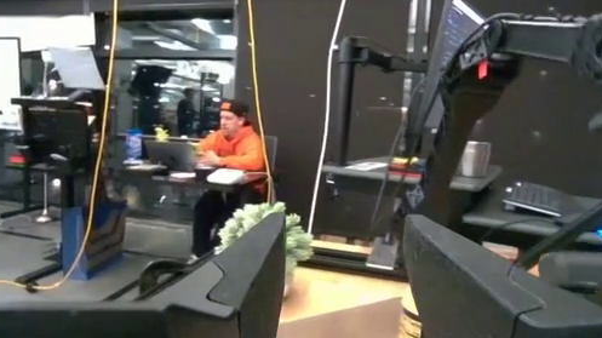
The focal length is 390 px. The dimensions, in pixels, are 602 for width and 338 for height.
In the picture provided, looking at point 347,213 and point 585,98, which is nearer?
point 347,213

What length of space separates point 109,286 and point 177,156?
37.34 inches

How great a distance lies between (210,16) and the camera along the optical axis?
348.6 centimetres

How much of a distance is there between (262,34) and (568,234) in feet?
9.649

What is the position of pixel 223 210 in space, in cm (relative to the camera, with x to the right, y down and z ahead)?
(-48.0, 25.4, 243.1)

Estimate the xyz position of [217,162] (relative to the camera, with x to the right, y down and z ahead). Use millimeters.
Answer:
(-514, -38, 2412)

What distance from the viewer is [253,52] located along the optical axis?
10.621 feet

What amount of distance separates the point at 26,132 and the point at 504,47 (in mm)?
2503

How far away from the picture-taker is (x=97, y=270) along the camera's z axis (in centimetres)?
262.2

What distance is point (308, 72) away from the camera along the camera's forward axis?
123.56 inches

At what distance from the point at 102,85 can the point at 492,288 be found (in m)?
3.767

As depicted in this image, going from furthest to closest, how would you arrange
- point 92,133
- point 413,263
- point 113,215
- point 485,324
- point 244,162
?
point 113,215 > point 244,162 > point 92,133 > point 413,263 > point 485,324

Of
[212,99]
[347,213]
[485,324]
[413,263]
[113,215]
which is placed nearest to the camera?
[485,324]

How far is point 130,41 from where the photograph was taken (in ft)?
12.070

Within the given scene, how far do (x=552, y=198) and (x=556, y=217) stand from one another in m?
0.192

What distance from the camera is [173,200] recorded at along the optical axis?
11.613ft

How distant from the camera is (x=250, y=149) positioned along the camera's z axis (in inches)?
104.91

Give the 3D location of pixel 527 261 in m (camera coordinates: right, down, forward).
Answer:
(0.384, 0.156, 0.664)

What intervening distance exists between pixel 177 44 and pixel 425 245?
3.862 metres

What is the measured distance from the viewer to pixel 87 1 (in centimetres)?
361.8

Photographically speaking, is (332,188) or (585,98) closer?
(332,188)

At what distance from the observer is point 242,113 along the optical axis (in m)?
2.800

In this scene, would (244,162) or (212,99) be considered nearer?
(244,162)
